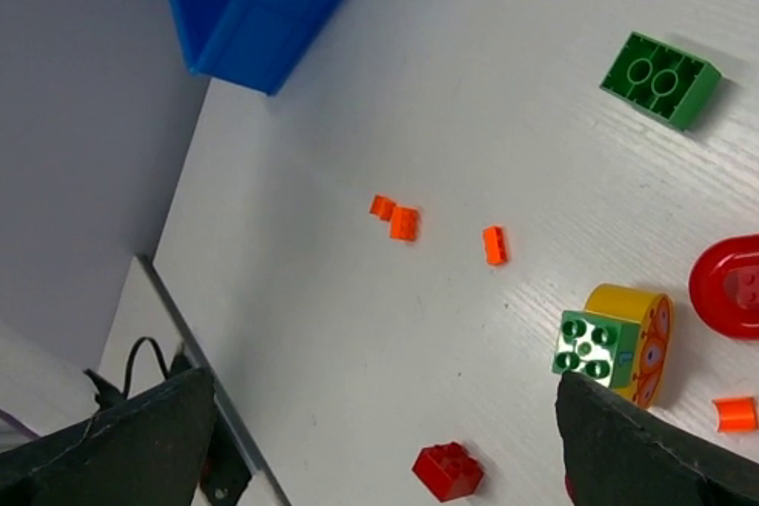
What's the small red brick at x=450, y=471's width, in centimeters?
4
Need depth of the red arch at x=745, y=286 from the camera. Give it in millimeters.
272
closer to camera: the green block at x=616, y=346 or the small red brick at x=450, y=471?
green block
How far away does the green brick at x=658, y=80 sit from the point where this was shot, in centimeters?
30
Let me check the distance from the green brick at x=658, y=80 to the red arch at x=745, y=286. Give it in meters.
0.11
